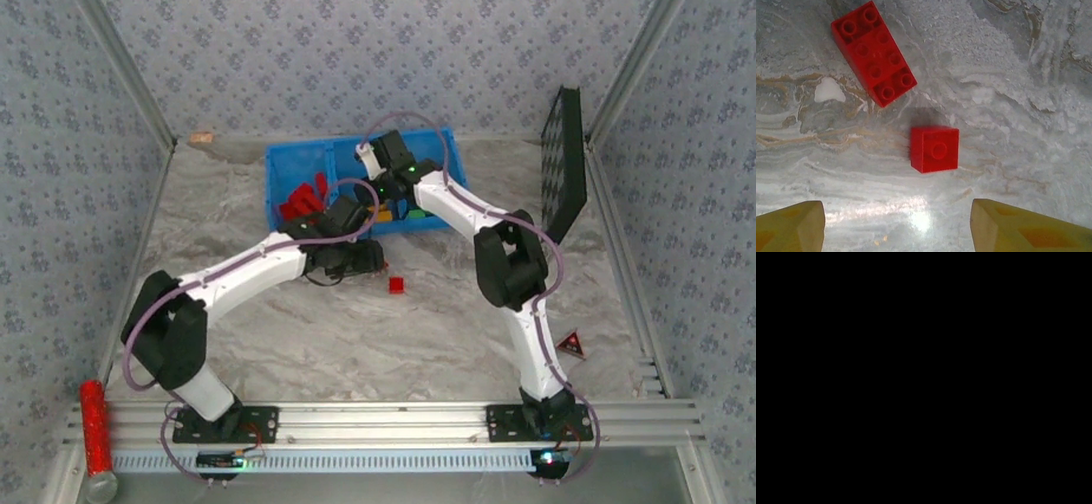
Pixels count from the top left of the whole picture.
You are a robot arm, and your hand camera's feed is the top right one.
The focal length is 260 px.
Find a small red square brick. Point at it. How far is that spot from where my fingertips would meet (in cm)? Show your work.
Where the fingertips would meet: at (896, 214), depth ≈ 9.3 cm
Small red square brick: at (935, 148), depth ≈ 19.3 cm
Ahead = object depth - fingertip depth = 19.3 - 9.3 = 10.0 cm
Right of the fingertips ≈ 3.0 cm
Down from the fingertips ≈ -1.2 cm
Total distance = √(ahead² + right² + down²) = √(10.0² + 3.0² + (-1.2)²) = 10.5 cm
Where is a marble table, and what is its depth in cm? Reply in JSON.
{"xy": [758, 157], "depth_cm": 17.1}
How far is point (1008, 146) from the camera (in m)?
0.246
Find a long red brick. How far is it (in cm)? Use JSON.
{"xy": [873, 54], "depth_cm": 17.1}
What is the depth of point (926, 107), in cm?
21.1
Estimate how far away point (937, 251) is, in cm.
23.2
